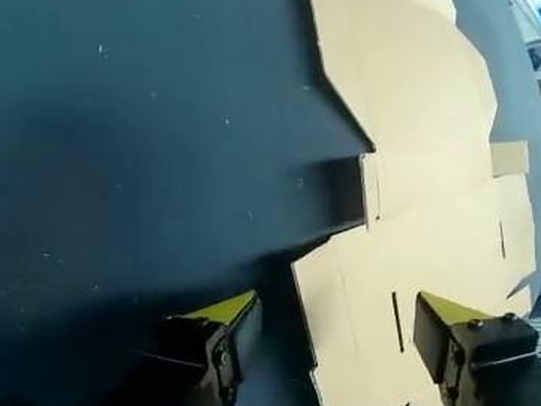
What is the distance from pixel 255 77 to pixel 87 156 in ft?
0.276

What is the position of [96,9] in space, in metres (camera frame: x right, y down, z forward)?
(-0.082, -0.080, 0.104)

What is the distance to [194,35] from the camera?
127 millimetres

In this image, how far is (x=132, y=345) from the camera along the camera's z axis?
0.107m

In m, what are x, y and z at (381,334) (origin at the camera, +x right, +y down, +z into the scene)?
(0.063, 0.080, 0.170)

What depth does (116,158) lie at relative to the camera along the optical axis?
111 mm

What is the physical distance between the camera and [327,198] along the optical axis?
0.158m

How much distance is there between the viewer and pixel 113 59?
0.360 ft

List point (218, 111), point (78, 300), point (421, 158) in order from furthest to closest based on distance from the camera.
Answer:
point (421, 158) → point (218, 111) → point (78, 300)

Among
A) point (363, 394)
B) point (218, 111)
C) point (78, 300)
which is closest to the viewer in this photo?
point (78, 300)

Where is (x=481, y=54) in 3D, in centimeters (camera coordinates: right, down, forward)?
(25.5, -18.7, 29.7)

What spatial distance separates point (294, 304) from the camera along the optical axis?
145 millimetres

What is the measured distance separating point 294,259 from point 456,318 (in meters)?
0.081

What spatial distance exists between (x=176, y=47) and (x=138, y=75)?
0.022m

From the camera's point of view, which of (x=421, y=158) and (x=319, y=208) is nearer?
(x=319, y=208)

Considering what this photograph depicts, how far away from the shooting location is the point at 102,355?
0.101 m

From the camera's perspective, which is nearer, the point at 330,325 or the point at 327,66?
the point at 330,325

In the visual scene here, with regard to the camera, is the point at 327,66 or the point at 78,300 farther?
the point at 327,66

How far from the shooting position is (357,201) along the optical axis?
16.8 cm

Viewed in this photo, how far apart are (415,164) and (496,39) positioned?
36.6 centimetres

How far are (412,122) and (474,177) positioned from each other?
0.104m

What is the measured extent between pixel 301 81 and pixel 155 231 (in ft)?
0.337

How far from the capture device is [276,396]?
13.4 cm
